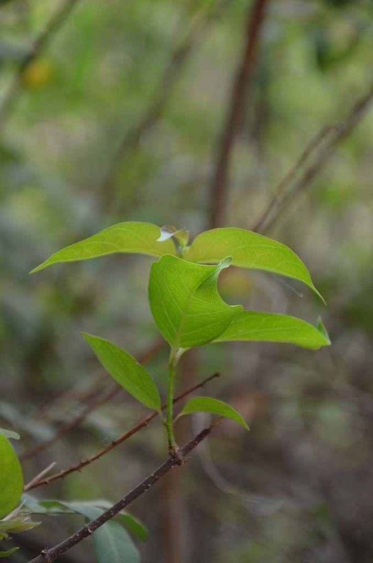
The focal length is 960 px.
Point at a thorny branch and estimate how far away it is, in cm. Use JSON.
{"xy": [111, 444], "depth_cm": 45.4}
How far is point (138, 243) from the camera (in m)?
0.440
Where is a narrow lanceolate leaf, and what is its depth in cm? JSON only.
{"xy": [115, 243], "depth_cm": 43.5}
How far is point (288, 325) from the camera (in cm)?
43.8
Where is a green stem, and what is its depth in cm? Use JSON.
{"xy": [170, 404], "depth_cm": 42.5}
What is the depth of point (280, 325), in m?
0.438
